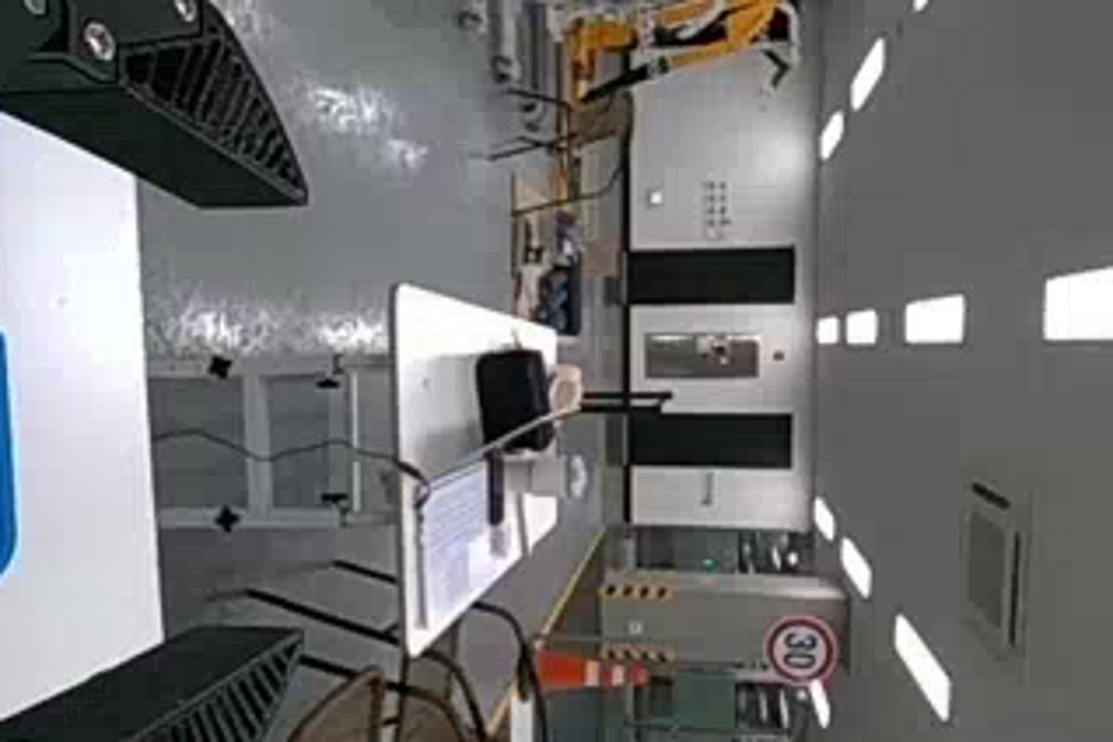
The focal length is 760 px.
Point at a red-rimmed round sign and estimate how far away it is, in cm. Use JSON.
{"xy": [799, 638], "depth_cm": 475.4}
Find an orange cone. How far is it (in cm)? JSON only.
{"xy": [568, 673], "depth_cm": 475.6}
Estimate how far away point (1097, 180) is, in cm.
303.8
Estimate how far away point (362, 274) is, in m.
2.650
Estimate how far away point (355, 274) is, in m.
2.591
